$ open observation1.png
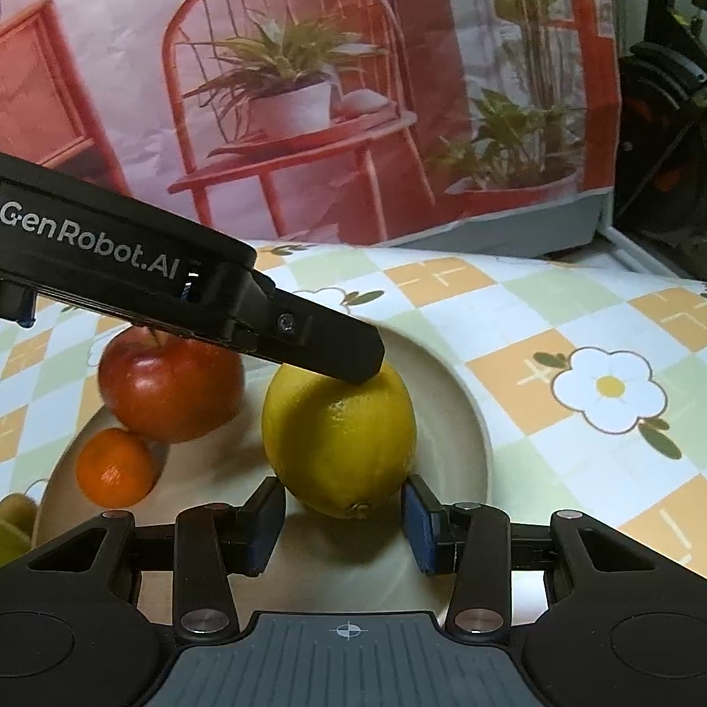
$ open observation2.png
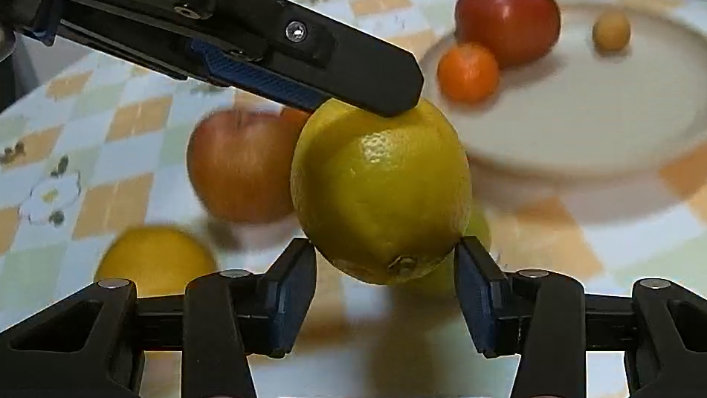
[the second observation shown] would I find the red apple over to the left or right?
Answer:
right
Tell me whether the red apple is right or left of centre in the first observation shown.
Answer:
left
